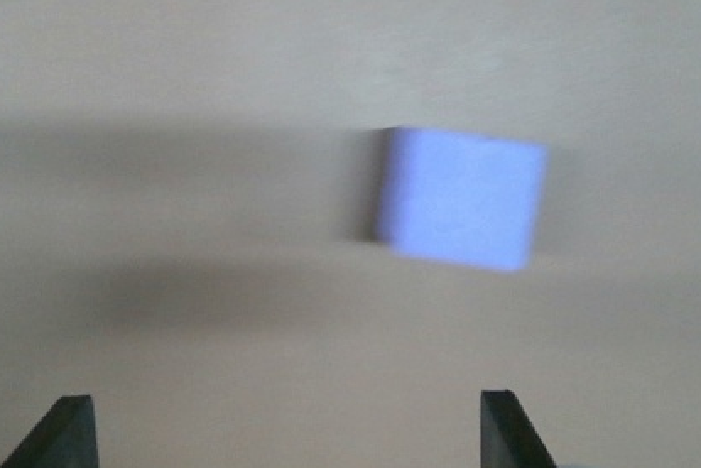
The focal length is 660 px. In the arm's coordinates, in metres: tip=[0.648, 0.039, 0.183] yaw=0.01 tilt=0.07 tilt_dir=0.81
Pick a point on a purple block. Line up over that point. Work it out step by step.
Purple block: pixel (458, 190)
Spot straight below the gripper: (294, 251)
Offset right in the image ~ 0.075 m
Offset up in the image ~ 0.037 m
Image right, in the arm's axes = (cos(yaw), sin(yaw)) = (cos(0.01), sin(0.01)) = (1.000, 0.010)
Image up, in the arm's axes = (-sin(yaw), cos(yaw)) = (-0.010, 1.000)
Move = offset right * image right + offset up * image up = 0.075 * (1.000, 0.010) + 0.037 * (-0.010, 1.000) = (0.075, 0.038) m
Goal = tip + move = (0.648, 0.039) + (0.075, 0.038) = (0.723, 0.077) m
Length of the move = sqrt(0.075**2 + 0.038**2) = 0.084 m
Already lined up (within 0.02 m)? 0.084 >= 0.02, so no
